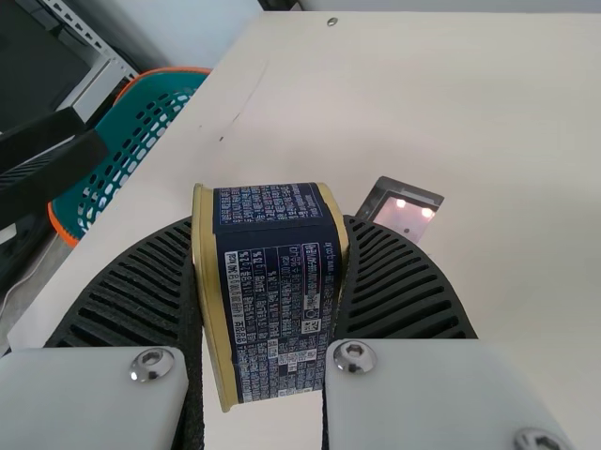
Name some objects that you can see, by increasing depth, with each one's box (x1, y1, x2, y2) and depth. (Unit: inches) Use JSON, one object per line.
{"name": "gray rectangular device", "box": [356, 176, 444, 244], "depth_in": 12.1}
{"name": "teal plastic basket", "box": [48, 69, 208, 246], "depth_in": 31.3}
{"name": "black monitor", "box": [0, 0, 89, 132], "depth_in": 42.4}

